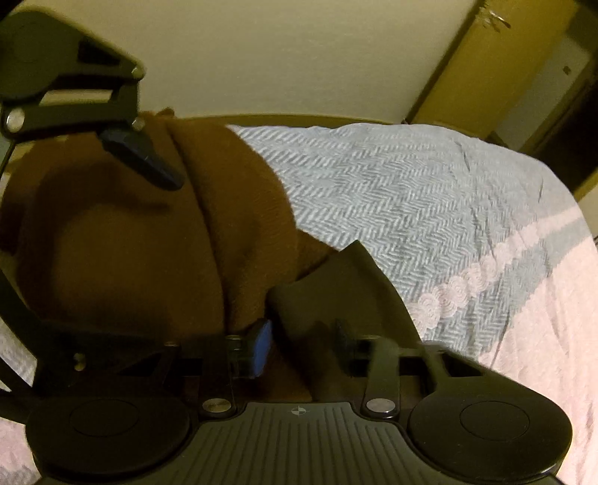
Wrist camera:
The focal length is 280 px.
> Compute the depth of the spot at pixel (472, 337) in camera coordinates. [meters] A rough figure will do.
Its depth is about 0.29m.
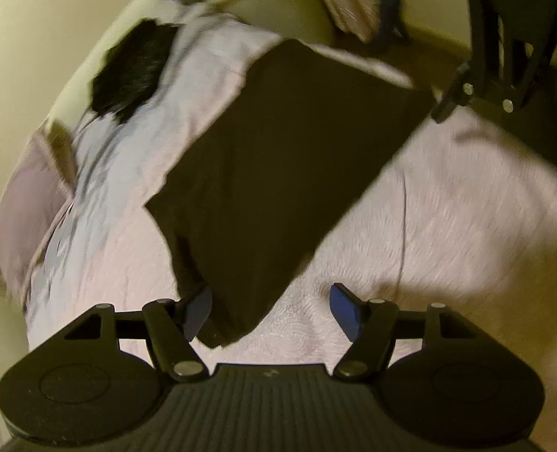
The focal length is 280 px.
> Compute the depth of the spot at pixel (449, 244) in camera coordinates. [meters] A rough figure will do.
Its depth is about 0.16m.
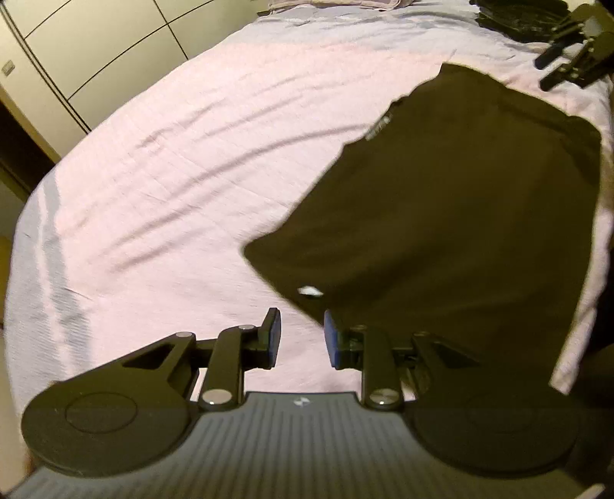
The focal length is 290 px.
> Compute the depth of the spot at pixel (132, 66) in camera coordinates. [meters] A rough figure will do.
Its depth is about 1.37m.
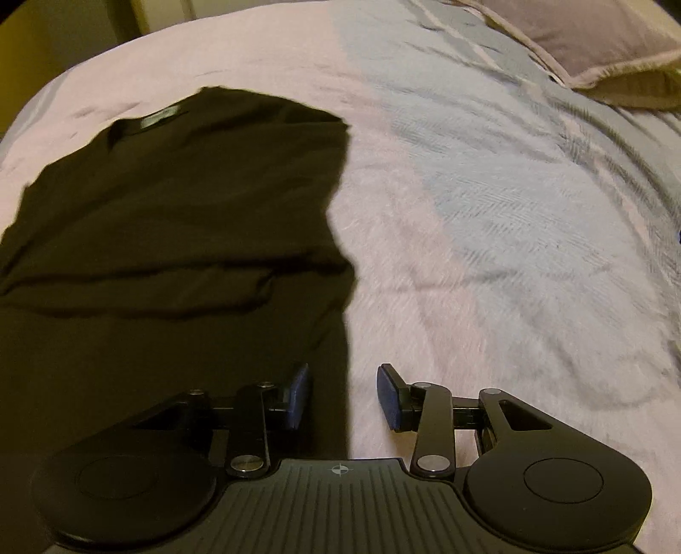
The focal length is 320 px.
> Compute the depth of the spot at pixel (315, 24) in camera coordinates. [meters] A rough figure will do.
Its depth is about 0.46m.
